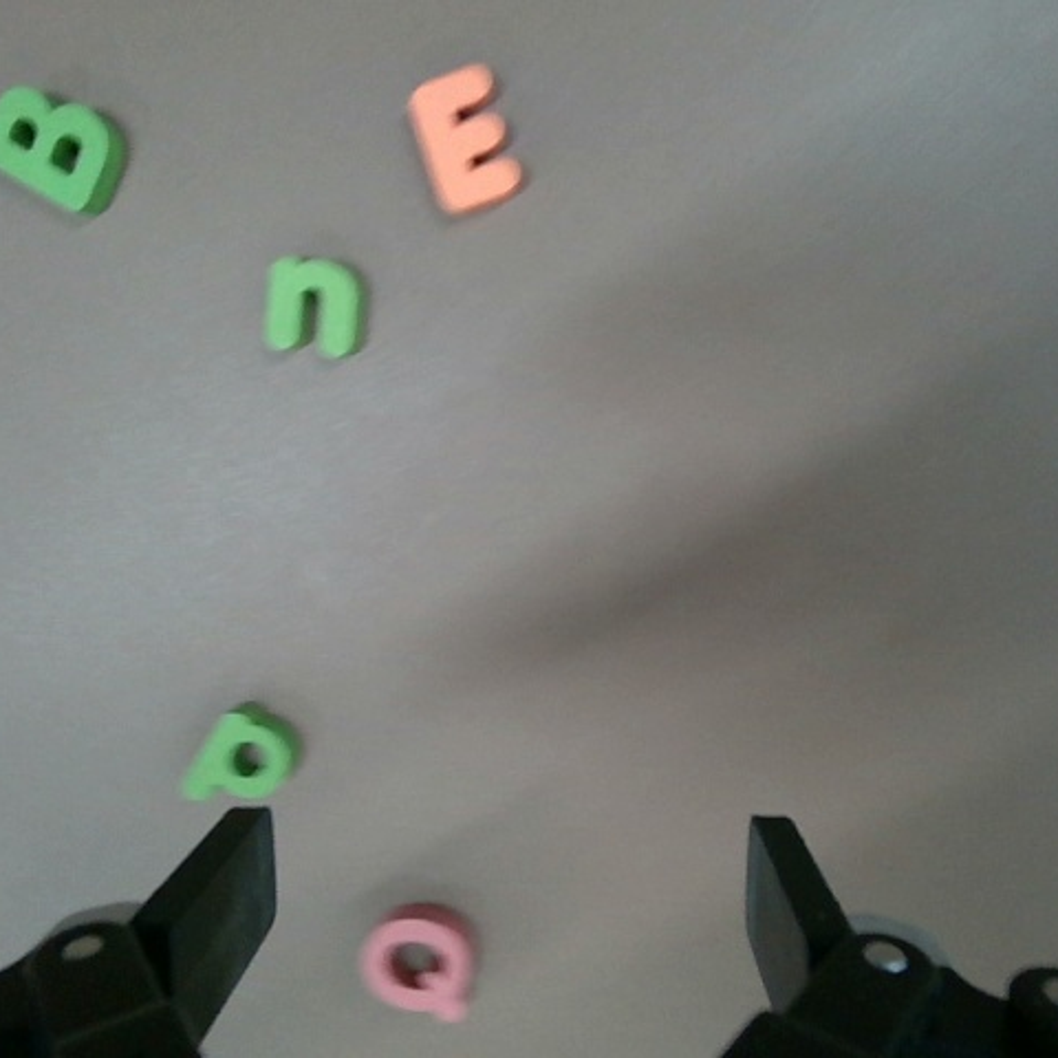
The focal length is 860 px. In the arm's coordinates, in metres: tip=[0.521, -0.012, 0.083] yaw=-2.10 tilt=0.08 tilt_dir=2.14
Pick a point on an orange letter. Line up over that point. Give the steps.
Orange letter: pixel (457, 137)
Spot straight below the gripper: (540, 701)
Error right in the picture ≈ -0.016 m
Error up in the picture ≈ 0.155 m
Picture right, in the arm's axes = (cos(yaw), sin(yaw)) = (cos(-2.10), sin(-2.10)) = (-0.505, -0.863)
Picture up, in the arm's axes = (-sin(yaw), cos(yaw)) = (0.863, -0.505)
Move = error right · picture right + error up · picture up = -0.016 · (-0.505, -0.863) + 0.155 · (0.863, -0.505) = (0.142, -0.064) m
Target = tip + move = (0.521, -0.012) + (0.142, -0.064) = (0.663, -0.076) m
Length of the move = √(0.142² + (-0.064)²) = 0.156 m
Lined up before moving (within 0.02 m)? 0.156 ≥ 0.02, so no
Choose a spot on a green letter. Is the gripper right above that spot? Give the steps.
Green letter: pixel (65, 153)
Spot straight below the gripper: (540, 701)
Error right in the picture ≈ -0.122 m
Error up in the picture ≈ 0.156 m
Picture right, in the arm's axes = (cos(yaw), sin(yaw)) = (cos(-2.10), sin(-2.10)) = (-0.505, -0.863)
Picture up, in the arm's axes = (-sin(yaw), cos(yaw)) = (0.863, -0.505)
Move = error right · picture right + error up · picture up = -0.122 · (-0.505, -0.863) + 0.156 · (0.863, -0.505) = (0.196, 0.027) m
Target = tip + move = (0.521, -0.012) + (0.196, 0.027) = (0.717, 0.015) m
Length of the move = √(0.196² + 0.027²) = 0.198 m
Lined up (within 0.02 m)? 0.198 ≥ 0.02, so no
